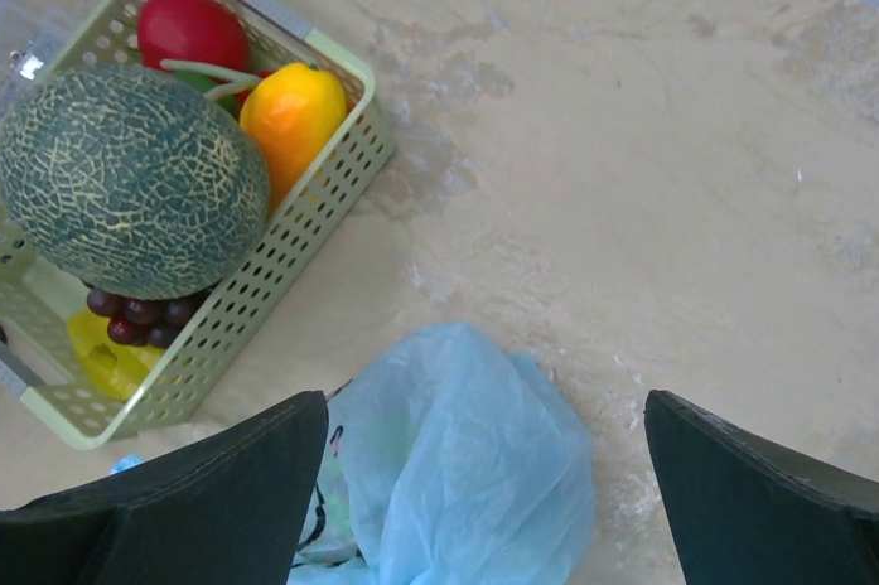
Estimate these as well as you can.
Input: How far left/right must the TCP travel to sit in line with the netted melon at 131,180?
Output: From here, 15.5 centimeters left.
